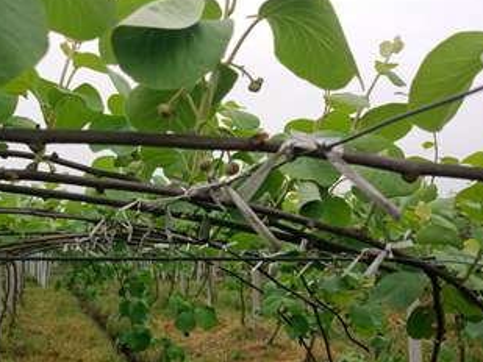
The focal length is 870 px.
The plastic tie on wire at column 336, row 164 appears at a camera distance of 0.608 metres.
The plastic tie on wire at column 336, row 164 is roughly 0.014 metres across.
